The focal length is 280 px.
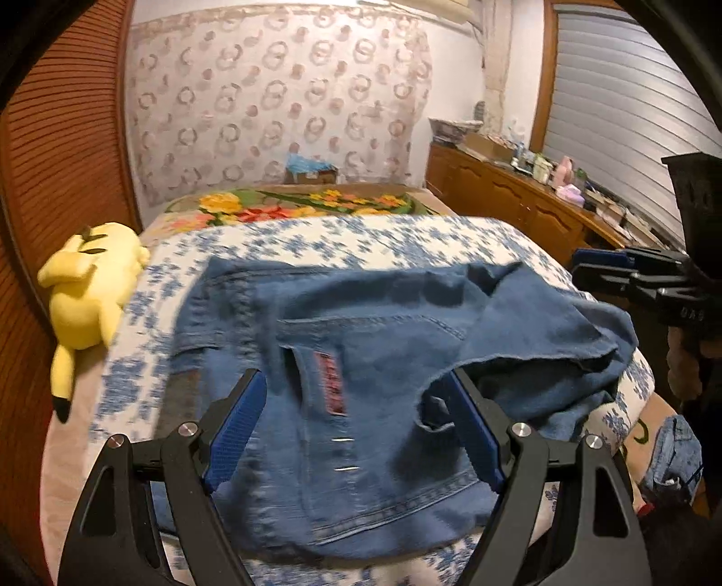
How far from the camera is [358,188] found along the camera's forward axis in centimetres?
146.3

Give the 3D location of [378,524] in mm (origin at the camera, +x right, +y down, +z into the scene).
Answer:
(13, 119, 114)

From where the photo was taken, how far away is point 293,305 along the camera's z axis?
8.03 inches

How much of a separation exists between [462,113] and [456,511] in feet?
8.646

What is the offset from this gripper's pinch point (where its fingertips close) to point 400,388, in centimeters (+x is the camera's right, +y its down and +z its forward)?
(3.3, 2.4, 5.3)

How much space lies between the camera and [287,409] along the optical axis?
6.50 inches

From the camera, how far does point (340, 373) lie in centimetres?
18.7

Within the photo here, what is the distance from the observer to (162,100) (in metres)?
1.174

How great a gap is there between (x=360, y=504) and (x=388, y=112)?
89.53 inches

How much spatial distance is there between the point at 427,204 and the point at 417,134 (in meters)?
1.002

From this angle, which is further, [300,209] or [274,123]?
[274,123]

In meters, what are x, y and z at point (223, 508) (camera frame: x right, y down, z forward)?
(-0.068, 0.107, 0.104)

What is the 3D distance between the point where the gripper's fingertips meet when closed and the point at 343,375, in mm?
59

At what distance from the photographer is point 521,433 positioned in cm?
6.6

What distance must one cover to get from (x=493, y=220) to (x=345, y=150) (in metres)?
1.716

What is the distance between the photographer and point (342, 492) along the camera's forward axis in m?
0.126

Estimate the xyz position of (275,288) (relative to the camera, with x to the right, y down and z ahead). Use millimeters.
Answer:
(-60, -11, 208)

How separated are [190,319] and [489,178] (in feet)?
6.171

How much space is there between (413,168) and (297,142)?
38.52 inches

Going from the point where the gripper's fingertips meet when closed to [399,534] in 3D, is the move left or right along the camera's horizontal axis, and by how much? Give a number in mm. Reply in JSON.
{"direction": "right", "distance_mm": 24}

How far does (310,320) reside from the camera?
8.10 inches

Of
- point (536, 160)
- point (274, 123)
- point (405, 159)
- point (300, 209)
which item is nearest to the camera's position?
point (300, 209)

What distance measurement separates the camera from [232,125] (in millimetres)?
1514

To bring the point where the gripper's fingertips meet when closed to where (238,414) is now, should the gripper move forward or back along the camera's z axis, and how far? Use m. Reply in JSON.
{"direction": "back", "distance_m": 0.048}

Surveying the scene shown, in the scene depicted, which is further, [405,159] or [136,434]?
[405,159]

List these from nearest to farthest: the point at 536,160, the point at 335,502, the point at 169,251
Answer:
the point at 335,502 → the point at 169,251 → the point at 536,160

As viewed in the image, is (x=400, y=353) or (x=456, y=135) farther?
(x=456, y=135)
